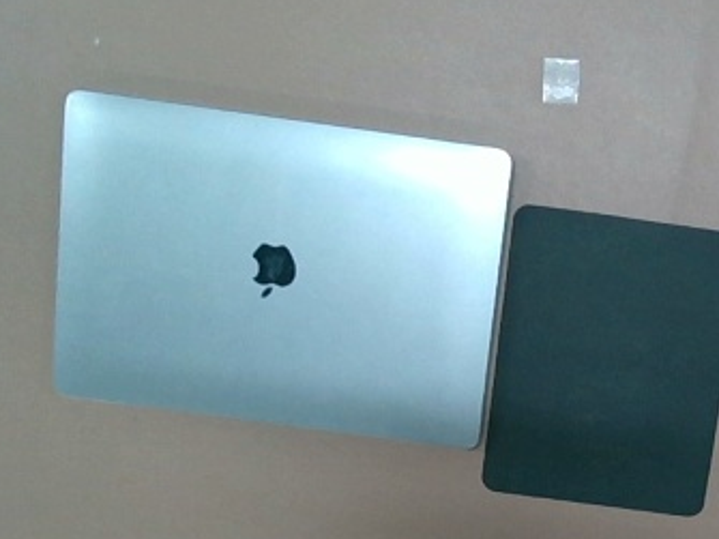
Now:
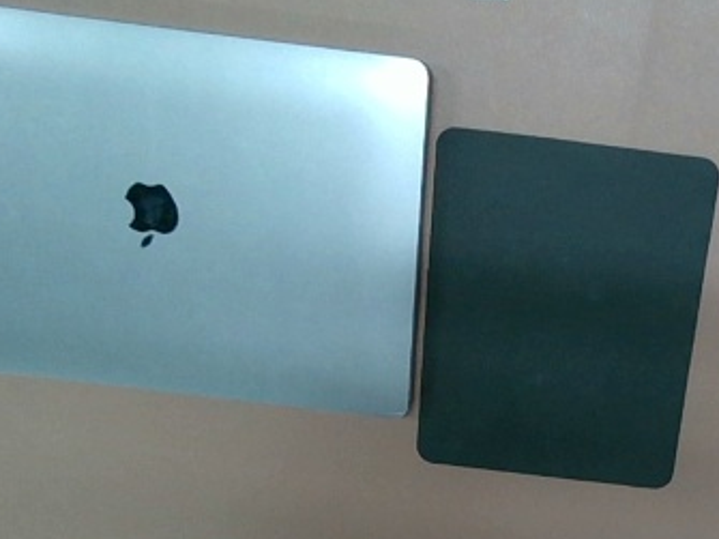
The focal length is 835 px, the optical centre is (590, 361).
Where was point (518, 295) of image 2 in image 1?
[576, 344]
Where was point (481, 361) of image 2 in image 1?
[542, 401]
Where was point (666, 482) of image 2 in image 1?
[698, 510]
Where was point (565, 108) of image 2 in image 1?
[620, 191]
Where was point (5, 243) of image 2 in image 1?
[145, 293]
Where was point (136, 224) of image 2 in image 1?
[259, 278]
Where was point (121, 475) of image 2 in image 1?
[219, 499]
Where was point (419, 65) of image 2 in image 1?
[504, 154]
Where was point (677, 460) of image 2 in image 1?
[707, 491]
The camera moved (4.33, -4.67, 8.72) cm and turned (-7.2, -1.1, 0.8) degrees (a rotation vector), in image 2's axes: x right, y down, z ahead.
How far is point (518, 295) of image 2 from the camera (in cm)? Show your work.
Same point in image 1: (576, 344)
Lens distortion: small
With the camera's turn undone = (576, 344) rotated by (7.2, 1.1, -0.8) degrees = (591, 238)
Disparity in x = 591 − 518 = 73 px
Pixels from centre = 591 − 590 = 1 px
Depth = (focal length × move right − pixels from centre × move ahead) / disparity = (835 × 4.33 − 1 × 8.72) / 73 = (3615.55 − 8.72) / 73 = 3606.83 / 73 = 49.4 cm
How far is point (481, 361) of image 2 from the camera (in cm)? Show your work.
Same point in image 1: (542, 401)
Lens distortion: small
With the camera's turn undone = (542, 401) rotated by (7.2, 1.1, -0.8) degrees = (558, 296)
Disparity in x = 558 − 481 = 77 px
Pixels from centre = 558 − 590 = -32 px
Depth = (focal length × move right − pixels from centre × move ahead) / disparity = (835 × 4.33 − (-32) × 8.72) / 77 = (3615.55 − (-279.04)) / 77 = 3894.59 / 77 = 50.6 cm
